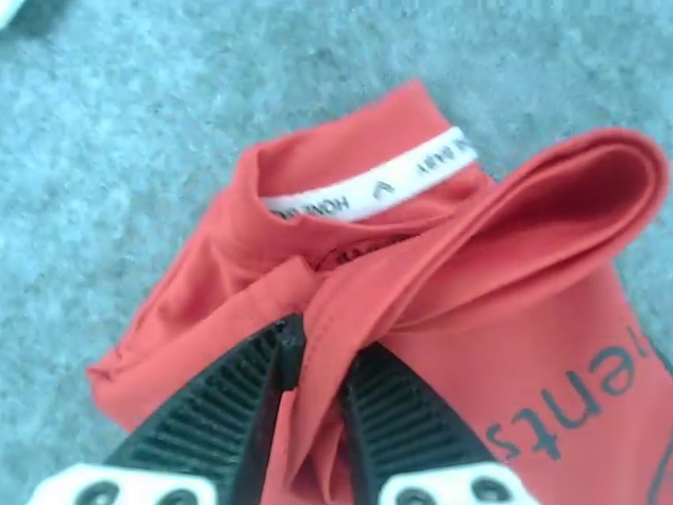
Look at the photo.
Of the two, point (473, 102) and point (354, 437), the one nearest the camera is point (354, 437).
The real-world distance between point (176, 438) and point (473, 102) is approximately 12.2 cm.
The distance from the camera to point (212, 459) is 8.1 cm.
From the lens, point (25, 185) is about 14.5 cm away.
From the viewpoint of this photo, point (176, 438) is 8.5 cm away.
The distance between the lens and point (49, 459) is 15.8 cm.
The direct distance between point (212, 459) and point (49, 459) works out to 11.4 cm.
